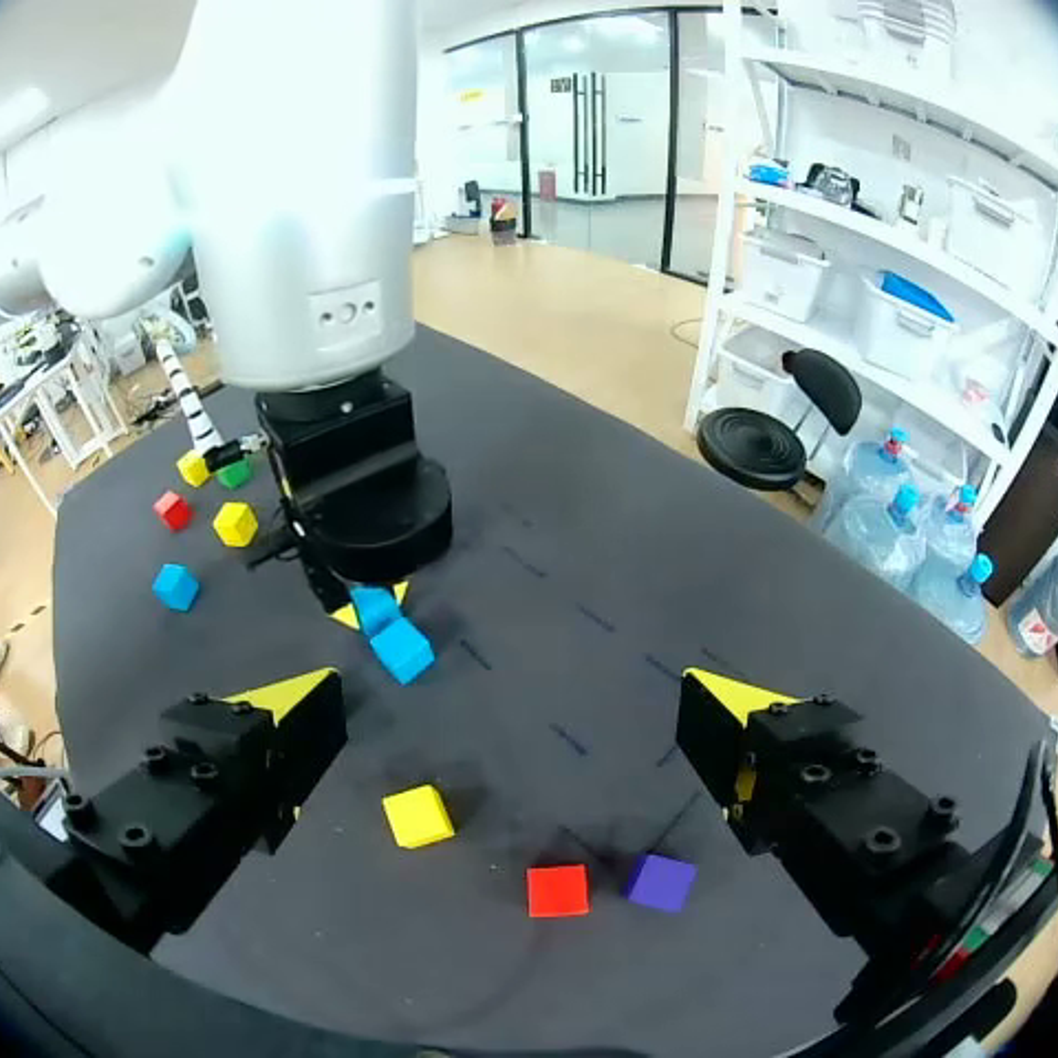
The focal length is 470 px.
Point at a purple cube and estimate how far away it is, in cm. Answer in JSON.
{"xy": [662, 880], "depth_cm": 18.3}
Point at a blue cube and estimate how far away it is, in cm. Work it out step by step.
Location: (397, 644)
Edge pixels: (386, 628), (421, 671)
Size in the image = √((421 − 386)² + (671 − 628)²) = 55 px
Actual size ≈ 3.7 cm
Depth = focal length × actual size / size in the image = 470 × 3.7 / 55 = 31.6 cm
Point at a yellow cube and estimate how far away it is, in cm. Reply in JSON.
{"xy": [417, 816], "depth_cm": 21.4}
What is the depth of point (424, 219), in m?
3.682
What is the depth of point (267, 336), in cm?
14.7
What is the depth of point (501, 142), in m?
3.182
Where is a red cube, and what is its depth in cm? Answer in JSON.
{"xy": [554, 887], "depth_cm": 18.6}
